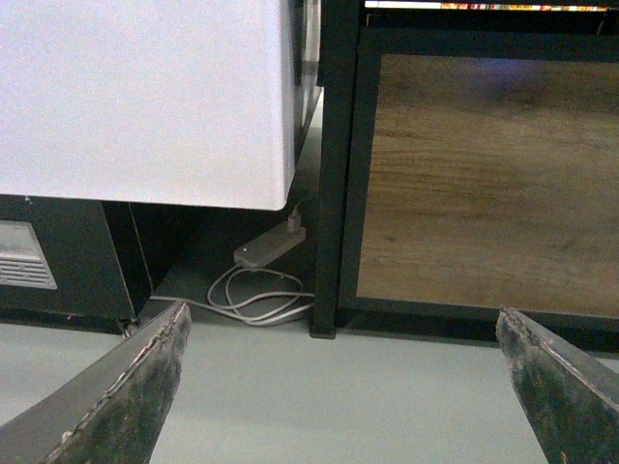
Prompt: Locate a vent grille and estimate the distance from the camera (centimeters).
Response: <24, 255>, 70.8 centimeters

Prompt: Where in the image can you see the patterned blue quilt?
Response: No patterned blue quilt in view

